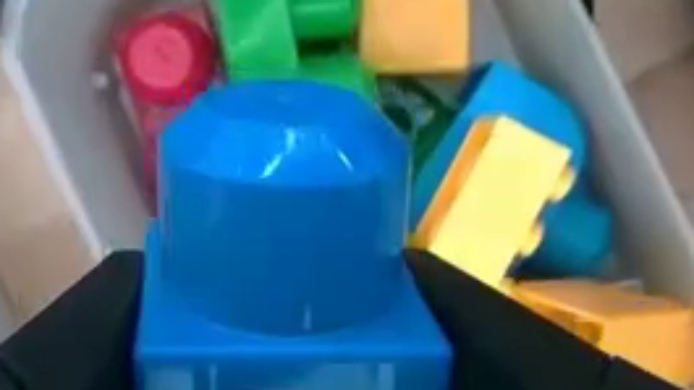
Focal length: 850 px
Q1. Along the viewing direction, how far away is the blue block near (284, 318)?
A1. 3.2 inches

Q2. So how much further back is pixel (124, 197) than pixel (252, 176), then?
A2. 6.0 inches

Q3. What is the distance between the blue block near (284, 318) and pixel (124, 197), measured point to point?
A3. 6.3 inches

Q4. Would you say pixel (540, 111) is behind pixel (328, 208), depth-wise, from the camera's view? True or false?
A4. true

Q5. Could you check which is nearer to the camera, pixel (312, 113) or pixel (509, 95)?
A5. pixel (312, 113)

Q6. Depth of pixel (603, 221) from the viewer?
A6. 10.0 inches

